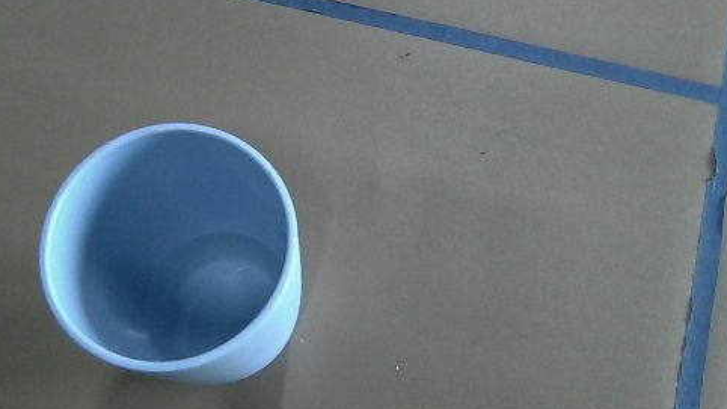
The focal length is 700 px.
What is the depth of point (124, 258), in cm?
27.2
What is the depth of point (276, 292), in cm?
21.0
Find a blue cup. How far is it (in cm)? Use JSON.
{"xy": [171, 251], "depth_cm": 30.1}
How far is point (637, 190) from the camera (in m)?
0.326
